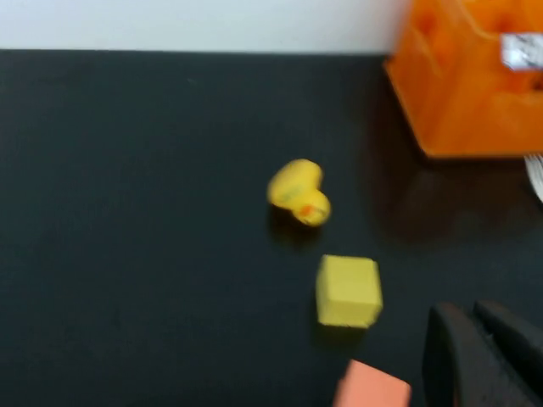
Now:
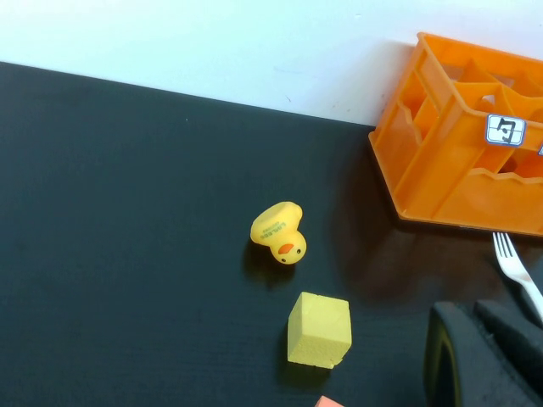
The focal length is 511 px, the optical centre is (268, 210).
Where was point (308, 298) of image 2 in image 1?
[333, 263]
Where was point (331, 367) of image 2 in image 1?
[365, 326]
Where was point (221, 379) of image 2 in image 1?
[257, 351]
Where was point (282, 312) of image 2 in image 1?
[311, 275]
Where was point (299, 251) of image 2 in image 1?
[322, 211]
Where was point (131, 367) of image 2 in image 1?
[170, 351]
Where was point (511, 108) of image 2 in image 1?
[531, 20]
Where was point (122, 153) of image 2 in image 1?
[132, 131]
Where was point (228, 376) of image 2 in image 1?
[264, 347]
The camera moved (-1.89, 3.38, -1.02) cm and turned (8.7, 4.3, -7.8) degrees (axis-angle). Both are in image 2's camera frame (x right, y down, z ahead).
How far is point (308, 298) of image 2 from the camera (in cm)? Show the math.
Same point in image 1: (333, 263)
Lens distortion: small
With the camera's turn undone = (333, 263) rotated by (-8.7, -4.3, 7.8) degrees = (282, 349)
Shift in y = 349 - 298 = 51 px
Pixels from centre = 349 - 210 = 139 px
Depth = (focal length * move down - pixels from centre * move ahead) / shift = (511 * 3.38 - 139 * (-1.02)) / 51 = (1727.18 - (-141.78)) / 51 = 1868.96 / 51 = 36.6 cm
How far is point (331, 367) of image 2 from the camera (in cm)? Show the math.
Same point in image 1: (365, 326)
Lens distortion: small
With the camera's turn undone = (365, 326) rotated by (-8.7, -4.3, 7.8) degrees = (307, 419)
Shift in y = 419 - 367 = 52 px
Pixels from centre = 419 - 210 = 209 px
Depth = (focal length * move down - pixels from centre * move ahead) / shift = (511 * 3.38 - 209 * (-1.02)) / 52 = (1727.18 - (-213.18)) / 52 = 1940.36 / 52 = 37.3 cm
